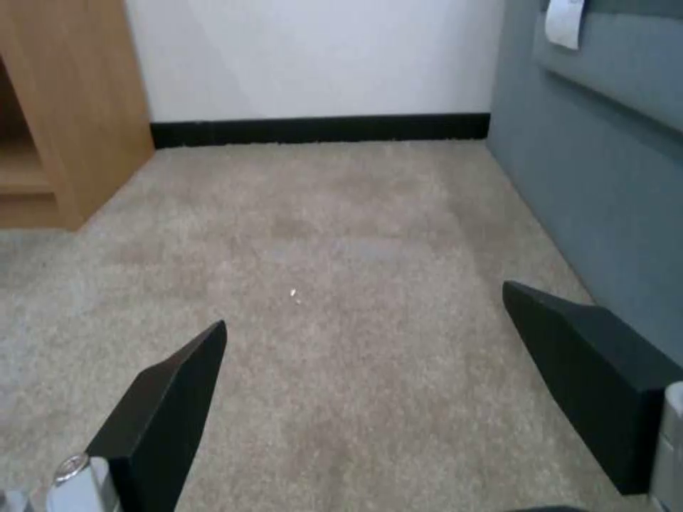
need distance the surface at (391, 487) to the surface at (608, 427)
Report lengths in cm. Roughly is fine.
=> 24 centimetres
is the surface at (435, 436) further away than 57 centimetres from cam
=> no
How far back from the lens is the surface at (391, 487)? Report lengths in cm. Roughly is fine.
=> 29 centimetres
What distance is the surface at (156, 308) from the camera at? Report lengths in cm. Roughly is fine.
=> 45 centimetres
